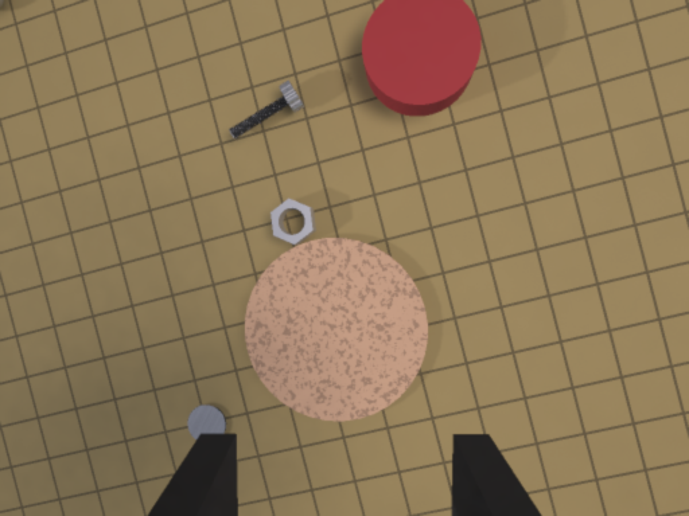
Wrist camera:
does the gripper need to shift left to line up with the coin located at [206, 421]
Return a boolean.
True
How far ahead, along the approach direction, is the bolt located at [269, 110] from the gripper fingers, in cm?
Still 14.9 cm.
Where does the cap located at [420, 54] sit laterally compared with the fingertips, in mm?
Roughly 33 mm to the right.
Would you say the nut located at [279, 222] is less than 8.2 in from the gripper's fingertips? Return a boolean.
True
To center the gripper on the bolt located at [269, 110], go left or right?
From what I can see, left.
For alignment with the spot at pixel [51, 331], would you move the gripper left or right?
For the spot at pixel [51, 331], it's left.
